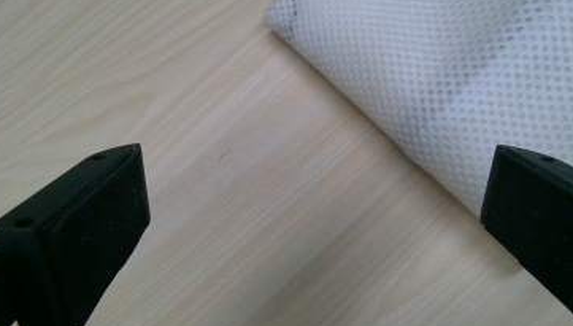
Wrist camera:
Input: I'd like the distance from the camera to point (127,70). [meters]
Output: 0.211 m.
Input: I'd like the distance from the camera to point (357,161). [meters]
Output: 0.188 m.
Input: I'd like the distance from the camera to point (370,191). [meters]
Output: 0.183 m.
